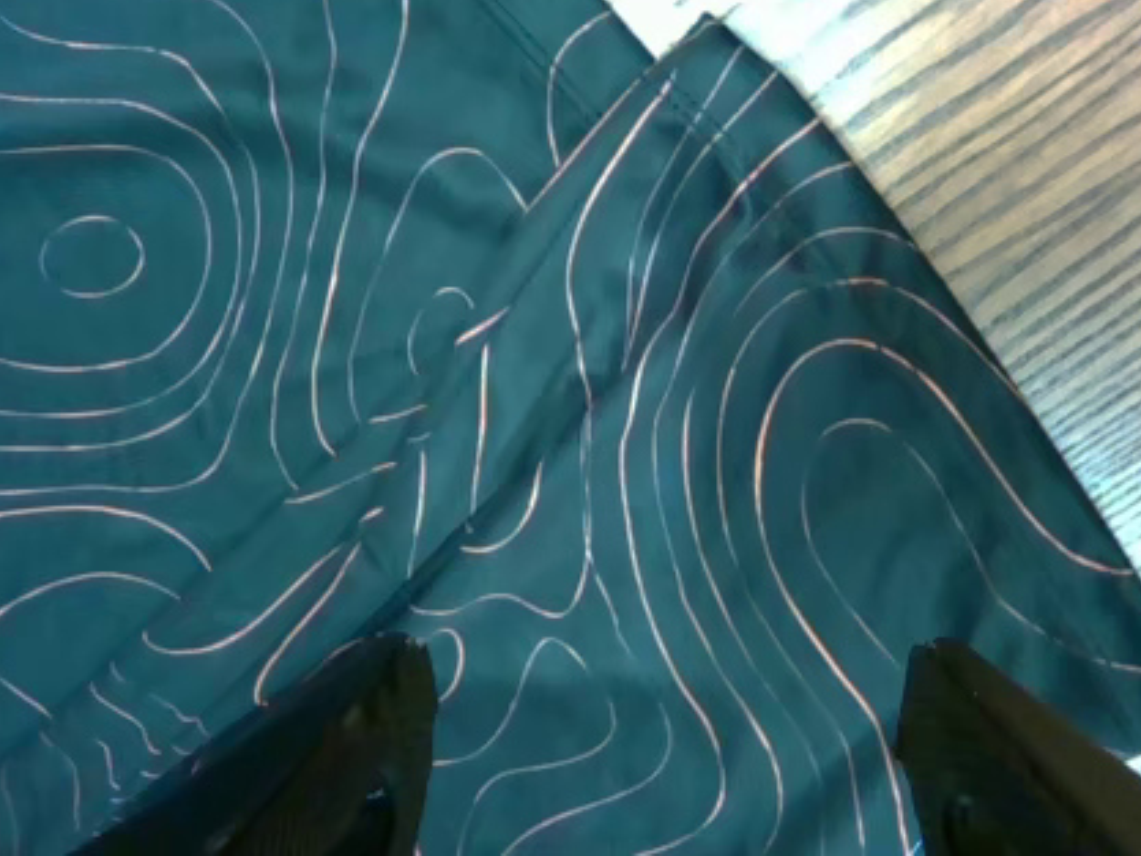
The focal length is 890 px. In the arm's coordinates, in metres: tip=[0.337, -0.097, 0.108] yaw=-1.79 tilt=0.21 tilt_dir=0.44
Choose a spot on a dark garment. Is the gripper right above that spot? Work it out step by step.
Dark garment: pixel (365, 310)
Spot straight below the gripper: (732, 380)
Offset right in the image ~ -0.090 m
Offset up in the image ~ 0.013 m
Image right, in the arm's axes = (cos(yaw), sin(yaw)) = (cos(-1.79), sin(-1.79)) = (-0.217, -0.976)
Image up, in the arm's axes = (-sin(yaw), cos(yaw)) = (0.976, -0.217)
Move = offset right * image right + offset up * image up = -0.090 * (-0.217, -0.976) + 0.013 * (0.976, -0.217) = (0.032, 0.085) m
Target = tip + move = (0.337, -0.097) + (0.032, 0.085) = (0.369, -0.012) m
Length of the move = sqrt(0.032**2 + 0.085**2) = 0.091 m
Lined up (within 0.02 m)? 0.091 >= 0.02, so no
